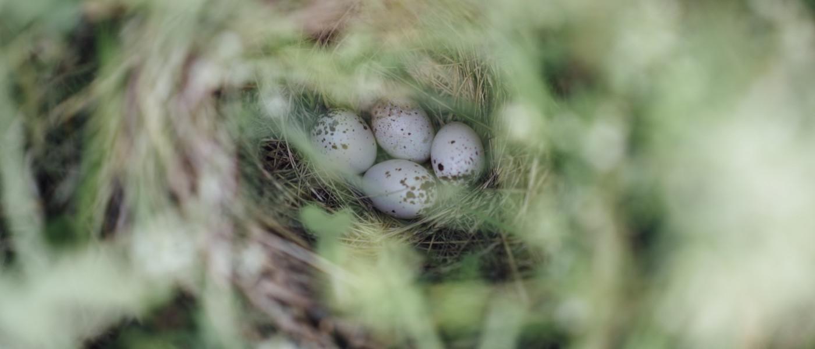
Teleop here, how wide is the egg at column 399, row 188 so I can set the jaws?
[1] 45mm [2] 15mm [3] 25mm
2
